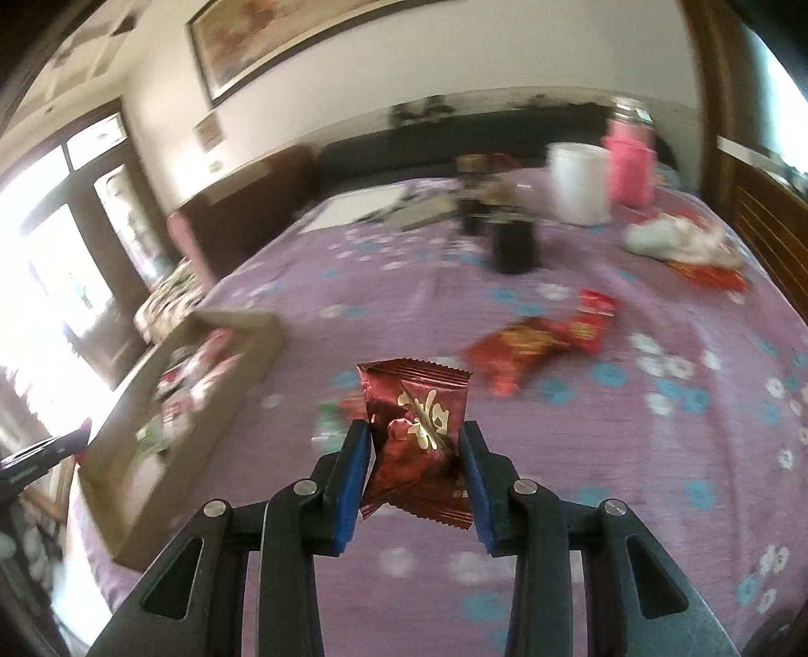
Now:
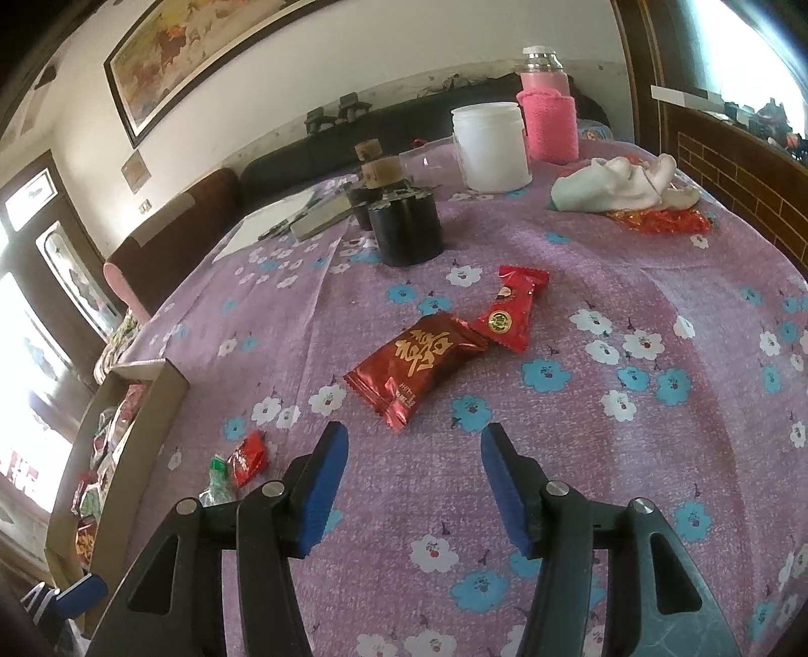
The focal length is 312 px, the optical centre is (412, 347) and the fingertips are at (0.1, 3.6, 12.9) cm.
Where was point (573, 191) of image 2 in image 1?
[645, 240]
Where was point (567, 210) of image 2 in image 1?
[639, 254]
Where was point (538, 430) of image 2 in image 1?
[602, 411]
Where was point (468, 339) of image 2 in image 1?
[560, 340]
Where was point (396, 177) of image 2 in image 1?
[512, 201]
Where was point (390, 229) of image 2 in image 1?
[500, 242]
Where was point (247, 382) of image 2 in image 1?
[357, 343]
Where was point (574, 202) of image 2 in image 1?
[645, 249]
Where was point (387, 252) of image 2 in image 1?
[495, 260]
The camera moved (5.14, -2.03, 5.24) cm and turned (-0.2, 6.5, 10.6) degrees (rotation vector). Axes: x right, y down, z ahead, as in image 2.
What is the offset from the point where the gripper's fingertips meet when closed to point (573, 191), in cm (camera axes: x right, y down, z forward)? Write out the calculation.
Match in image 1: (645, 240)
Lens distortion: too large to triangulate
Depth ≈ 22.5 cm
Right of the camera ≈ 14.3 cm
Down from the camera ≈ -13.9 cm
From the fingertips = (right, down, depth) − fingertips = (14.3, -13.9, 22.5) − (0.1, 3.6, 12.9) = (14.2, -17.5, 9.6) cm
Is that point where the fingertips would close? no
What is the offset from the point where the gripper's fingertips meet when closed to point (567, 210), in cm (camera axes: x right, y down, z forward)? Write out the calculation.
Match in image 1: (639, 254)
Lens distortion: too large to triangulate
Depth ≈ 23.5 cm
Right of the camera ≈ 14.0 cm
Down from the camera ≈ -12.3 cm
From the fingertips = (right, down, depth) − fingertips = (14.0, -12.3, 23.5) − (0.1, 3.6, 12.9) = (13.9, -15.9, 10.6) cm
Is that point where the fingertips would close? no
